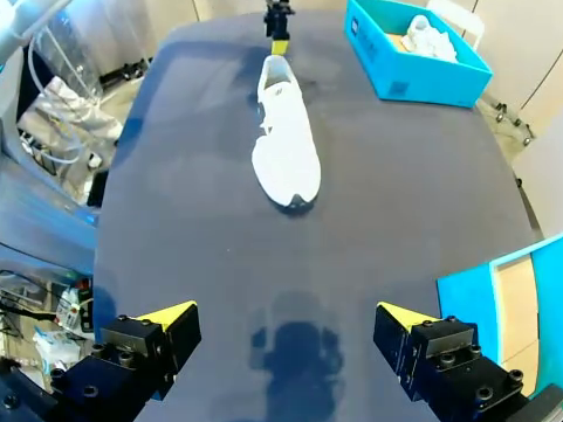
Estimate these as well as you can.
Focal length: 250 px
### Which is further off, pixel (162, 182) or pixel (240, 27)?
Pixel (240, 27)

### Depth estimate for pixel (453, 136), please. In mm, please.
456 mm

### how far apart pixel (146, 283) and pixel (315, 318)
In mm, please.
293 mm

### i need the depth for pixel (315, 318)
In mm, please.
343 mm

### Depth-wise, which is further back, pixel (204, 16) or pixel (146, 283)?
Pixel (204, 16)

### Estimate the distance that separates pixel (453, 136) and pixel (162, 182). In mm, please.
650 mm

